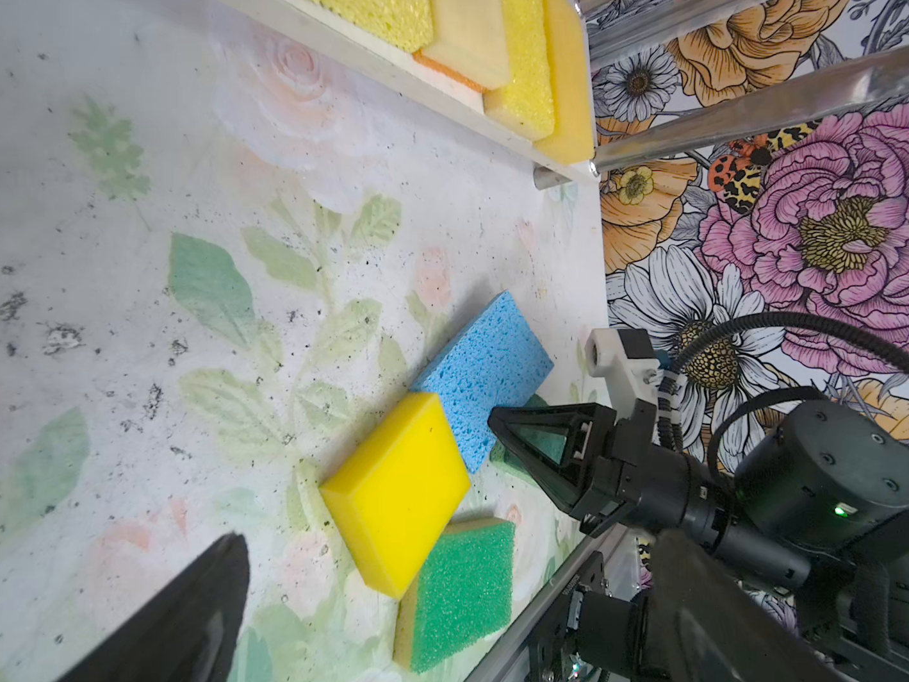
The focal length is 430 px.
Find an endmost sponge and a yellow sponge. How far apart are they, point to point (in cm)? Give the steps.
Endmost sponge: pixel (568, 145), depth ≈ 34.1 cm
Yellow sponge: pixel (393, 495), depth ≈ 23.6 cm
Difference across the image ≈ 25.0 cm
Depth difference = 34.1 − 23.6 = 10.5 cm
Distance = √(difference across the image² + depth difference²) = √(25.0² + 10.5²) = 27.1 cm
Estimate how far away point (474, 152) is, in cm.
38.5
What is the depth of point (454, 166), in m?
0.357
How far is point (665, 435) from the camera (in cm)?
31.1
